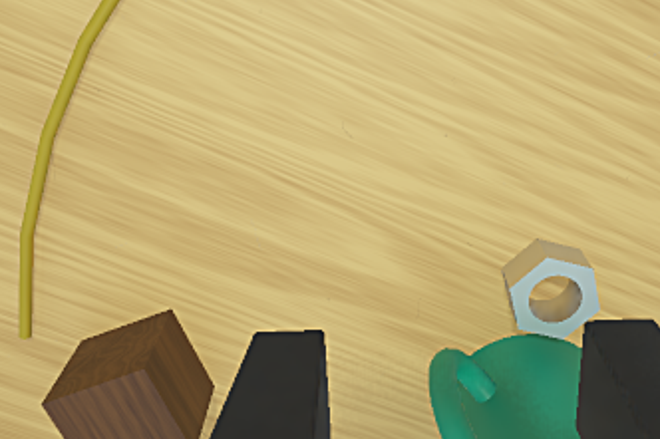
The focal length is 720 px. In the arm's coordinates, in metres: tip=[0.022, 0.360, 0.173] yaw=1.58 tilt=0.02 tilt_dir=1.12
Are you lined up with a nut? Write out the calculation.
Nut: pixel (559, 306)
Spot straight below the gripper: (392, 86)
Error right in the image ≈ 0.064 m
Error up in the image ≈ -0.090 m
Image right, in the arm's axes = (cos(yaw), sin(yaw)) = (cos(1.58), sin(1.58)) = (-0.009, 1.000)
Image up, in the arm's axes = (-sin(yaw), cos(yaw)) = (-1.000, -0.009)
Move = error right * image right + error up * image up = 0.064 * (-0.009, 1.000) + (-0.090) * (-1.000, -0.009) = (0.089, 0.065) m
New position = tip + move = (0.022, 0.360) + (0.089, 0.065) = (0.111, 0.425) m
Distance to move = sqrt(0.089^2 + 0.065^2) = 0.110 m
Lined up (within 0.02 m)? 0.110 >= 0.02, so no
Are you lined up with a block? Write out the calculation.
Block: pixel (132, 398)
Spot straight below the gripper: (392, 86)
Error right in the image ≈ -0.097 m
Error up in the image ≈ -0.100 m
Image right, in the arm's axes = (cos(yaw), sin(yaw)) = (cos(1.58), sin(1.58)) = (-0.009, 1.000)
Image up, in the arm's axes = (-sin(yaw), cos(yaw)) = (-1.000, -0.009)
Move = error right * image right + error up * image up = -0.097 * (-0.009, 1.000) + (-0.100) * (-1.000, -0.009) = (0.101, -0.096) m
New position = tip + move = (0.022, 0.360) + (0.101, -0.096) = (0.123, 0.264) m
Distance to move = sqrt(0.101^2 + (-0.096)^2) = 0.139 m
Lined up (within 0.02 m)? 0.139 >= 0.02, so no
